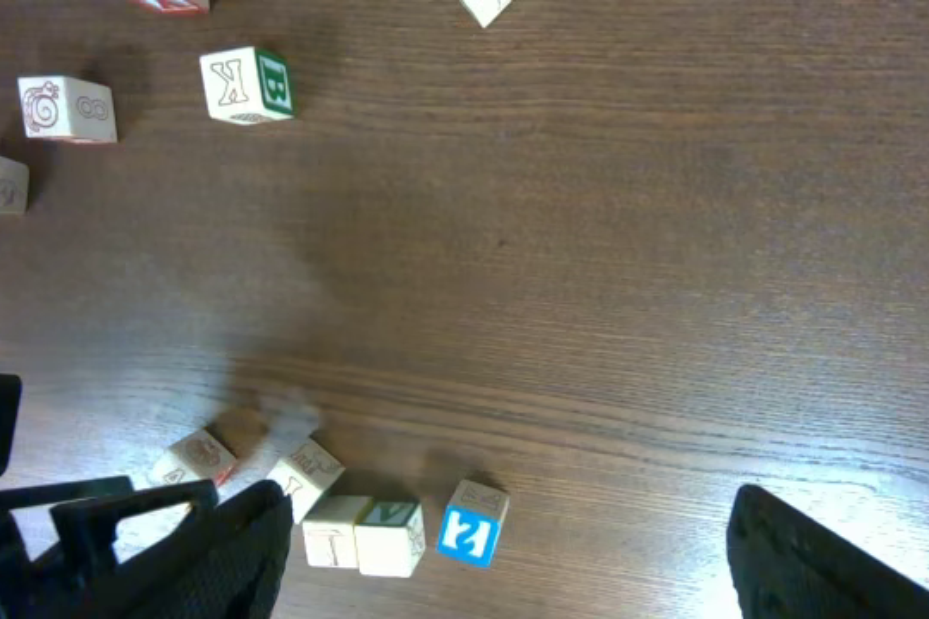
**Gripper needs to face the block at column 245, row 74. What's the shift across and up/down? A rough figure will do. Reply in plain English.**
To aim the arm at the block at column 245, row 74, jog it 13 cm to the left and 6 cm up.

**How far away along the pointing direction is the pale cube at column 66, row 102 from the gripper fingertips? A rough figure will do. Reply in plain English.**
Along the gripper's pointing direction, the pale cube at column 66, row 102 lies ahead of the fingertips by 24 cm.

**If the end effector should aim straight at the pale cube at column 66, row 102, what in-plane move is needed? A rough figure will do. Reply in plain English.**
For a straight-on approach to the pale cube at column 66, row 102, shift the end effector 24 cm to the left and 5 cm up.

